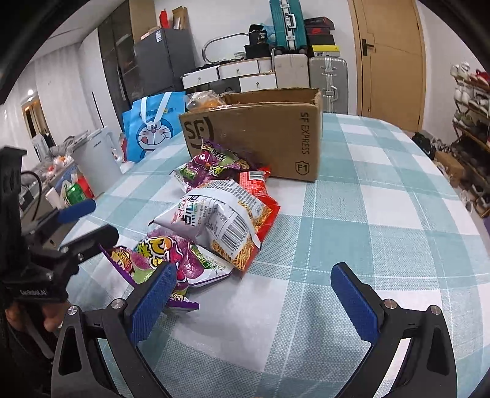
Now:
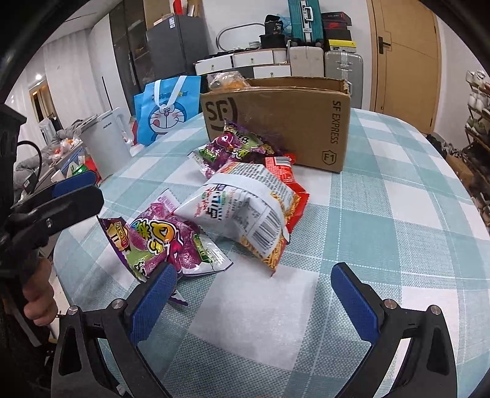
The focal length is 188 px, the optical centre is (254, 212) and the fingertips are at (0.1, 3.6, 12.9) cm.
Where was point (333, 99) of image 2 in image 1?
[300, 111]
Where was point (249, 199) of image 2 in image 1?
[217, 205]
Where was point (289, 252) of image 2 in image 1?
[260, 262]
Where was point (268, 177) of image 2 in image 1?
[237, 189]
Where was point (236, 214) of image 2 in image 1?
[207, 221]
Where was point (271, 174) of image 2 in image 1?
[240, 187]
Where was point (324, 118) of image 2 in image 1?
[294, 130]
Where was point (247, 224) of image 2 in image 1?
[216, 229]
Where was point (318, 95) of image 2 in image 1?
[286, 108]
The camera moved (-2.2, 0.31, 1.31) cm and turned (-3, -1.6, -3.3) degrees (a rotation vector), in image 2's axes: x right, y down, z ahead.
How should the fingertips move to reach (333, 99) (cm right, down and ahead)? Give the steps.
Same point in image 1: (300, 111)
Lens distortion: too large to triangulate
Estimated depth: about 16.7 cm
Right of the camera: about 8.7 cm
Down from the camera: about -12.5 cm
Offset = (right, down, depth) - fingertips = (8.7, -12.5, 16.7) - (0.1, 3.6, 12.9) = (8.6, -16.1, 3.8) cm
Between the fingers? no
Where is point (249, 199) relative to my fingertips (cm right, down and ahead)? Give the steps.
Same point in image 1: (217, 205)
Lens distortion: small
Without the rotation = (217, 205) rotated by (3, 1.6, 3.3) degrees = (223, 193)
Parallax in x = 223 - 249 = -26 px
Pixels from centre = 223 - 254 = -31 px
Depth = (focal length * move right - pixels from centre * move ahead) / parallax = (188 * (-2.2) - (-31) * 1.31) / (-26) = (-413.6 - (-40.61)) / (-26) = -372.99 / (-26) = 14.3 cm
Right of the camera = (x - centre x) * depth / focal length = (249 - 254) * 14.3 / 188 = -0.4 cm
Down from the camera = (y - centre y) * depth / focal length = (199 - 212) * 14.3 / 188 = -1.0 cm
Offset = (right, down, depth) - fingertips = (-0.4, -1.0, 14.3) - (0.1, 3.6, 12.9) = (-0.5, -4.6, 1.4) cm
Between the fingers? no
